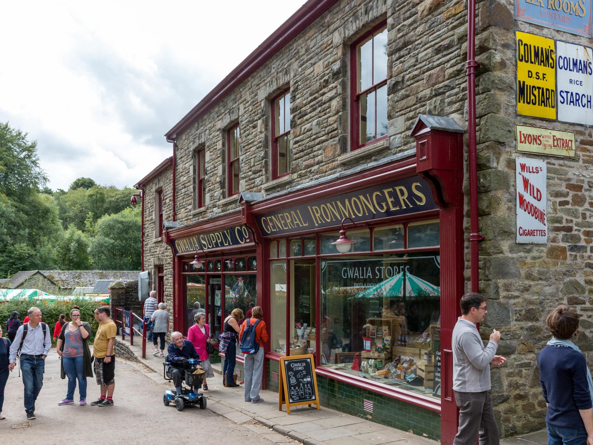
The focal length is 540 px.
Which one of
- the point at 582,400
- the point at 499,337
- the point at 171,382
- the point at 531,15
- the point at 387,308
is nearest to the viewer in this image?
the point at 582,400

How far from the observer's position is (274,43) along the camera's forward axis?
11.1 metres

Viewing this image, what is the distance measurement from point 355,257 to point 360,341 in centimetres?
135

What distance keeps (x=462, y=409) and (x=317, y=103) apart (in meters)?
6.14

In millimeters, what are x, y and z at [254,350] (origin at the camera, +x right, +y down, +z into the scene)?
(-791, 2385, 9992)

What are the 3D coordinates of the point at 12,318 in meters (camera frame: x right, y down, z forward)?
(-5.57, 1.87, 10.50)

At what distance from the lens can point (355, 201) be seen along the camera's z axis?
8.14m

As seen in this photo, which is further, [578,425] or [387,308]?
[387,308]

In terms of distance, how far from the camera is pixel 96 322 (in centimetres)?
2400

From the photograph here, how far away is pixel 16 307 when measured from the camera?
22.1 metres

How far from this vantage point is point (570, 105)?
6.78 m

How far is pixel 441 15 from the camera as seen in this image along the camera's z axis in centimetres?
693

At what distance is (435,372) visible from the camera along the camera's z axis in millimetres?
6992

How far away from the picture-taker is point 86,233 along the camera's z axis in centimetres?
6044

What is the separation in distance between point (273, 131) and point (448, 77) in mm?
5464

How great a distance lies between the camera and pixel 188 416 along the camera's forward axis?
352 inches

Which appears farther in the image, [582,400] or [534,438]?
[534,438]

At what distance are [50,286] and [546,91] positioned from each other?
105 ft

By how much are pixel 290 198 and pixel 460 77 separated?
3.94m

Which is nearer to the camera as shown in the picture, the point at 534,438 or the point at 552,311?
the point at 552,311

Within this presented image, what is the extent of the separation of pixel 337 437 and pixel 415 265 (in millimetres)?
2557

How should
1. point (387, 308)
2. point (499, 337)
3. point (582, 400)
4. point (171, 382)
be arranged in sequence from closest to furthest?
1. point (582, 400)
2. point (499, 337)
3. point (387, 308)
4. point (171, 382)

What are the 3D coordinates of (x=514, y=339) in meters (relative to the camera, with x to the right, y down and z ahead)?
(2.50, 1.34, 6.17)
